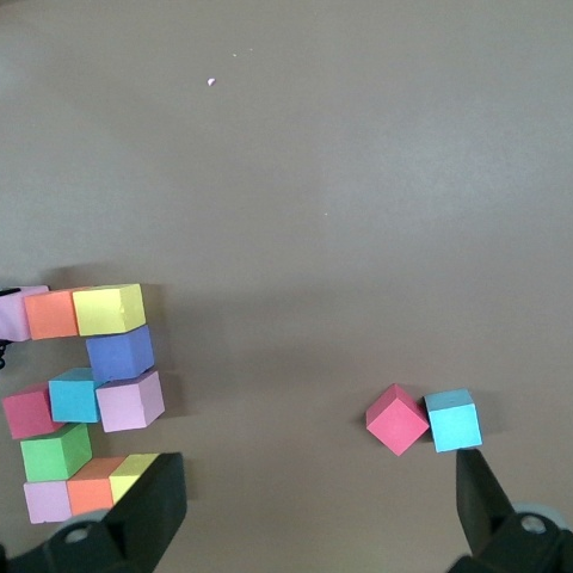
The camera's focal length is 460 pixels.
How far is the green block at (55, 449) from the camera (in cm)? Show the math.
Real span ≈ 6.3 cm
Edge pixels: (53, 434), (61, 478)
Span in the image = sqrt((61 - 53)^2 + (478 - 434)^2) = 45 px
Distance from the camera = focal length * real span / span in the image = 460 * 6.3 / 45 = 64.4 cm
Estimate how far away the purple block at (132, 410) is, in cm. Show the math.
Real span ≈ 6.7 cm
Edge pixels: (126, 380), (136, 428)
Span in the image = sqrt((136 - 126)^2 + (428 - 380)^2) = 49 px
Distance from the camera = focal length * real span / span in the image = 460 * 6.7 / 49 = 62.9 cm
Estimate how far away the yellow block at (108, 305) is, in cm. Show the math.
Real span ≈ 6.0 cm
Edge pixels: (106, 287), (112, 333)
Span in the image = sqrt((112 - 106)^2 + (333 - 287)^2) = 46 px
Distance from the camera = focal length * real span / span in the image = 460 * 6.0 / 46 = 60.0 cm
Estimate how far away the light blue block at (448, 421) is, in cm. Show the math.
Real span ≈ 6.1 cm
Edge pixels: (431, 425), (476, 415)
Span in the image = sqrt((476 - 431)^2 + (425 - 415)^2) = 46 px
Distance from the camera = focal length * real span / span in the image = 460 * 6.1 / 46 = 61.0 cm
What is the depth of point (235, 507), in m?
0.69
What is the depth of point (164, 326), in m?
0.66
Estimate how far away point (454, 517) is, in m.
0.68
